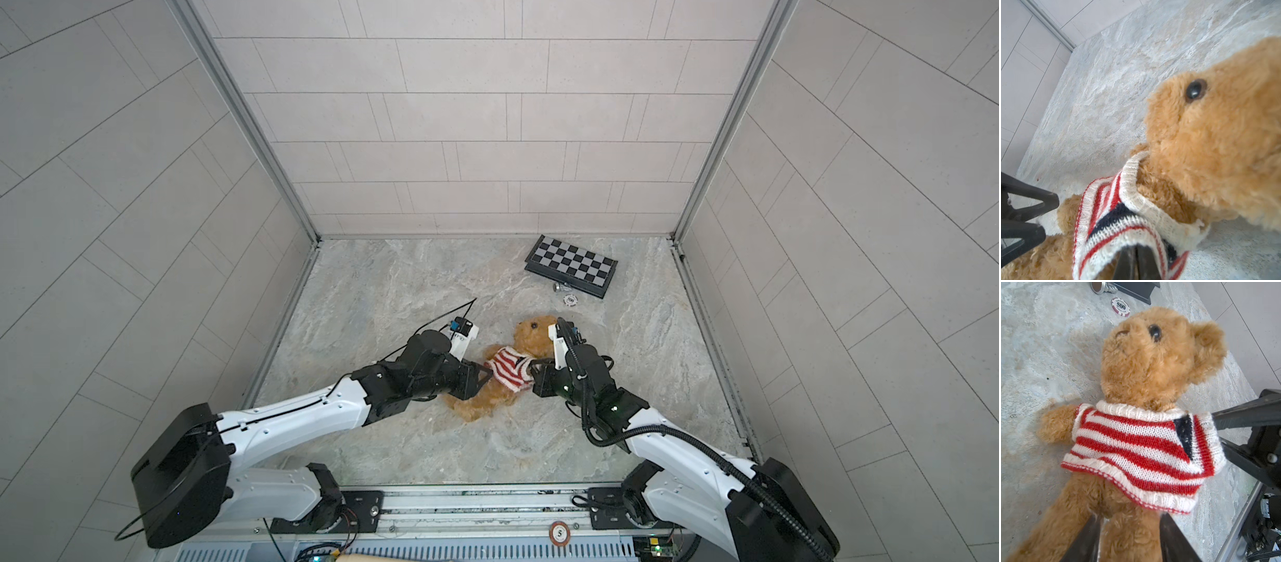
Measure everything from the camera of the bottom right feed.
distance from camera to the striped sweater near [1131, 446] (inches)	5.3
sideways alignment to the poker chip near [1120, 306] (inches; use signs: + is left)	0.5
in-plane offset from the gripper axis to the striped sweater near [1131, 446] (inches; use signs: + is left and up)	-0.1, 0.6
